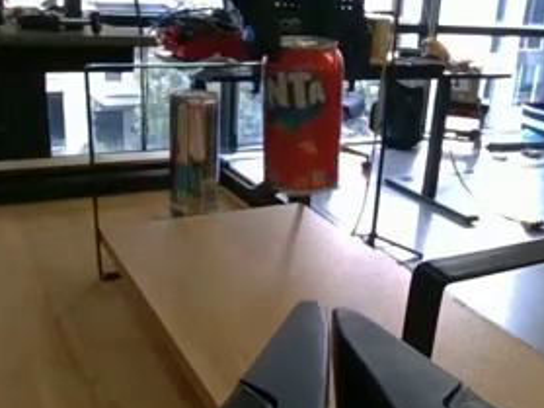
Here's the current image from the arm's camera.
gripper opening for the red soda can at (303, 75) (cm) ... 6.1
the red soda can at (303, 75) real-world length (cm) ... 13.0
the red soda can at (303, 75) depth (from camera) (cm) ... 49.9
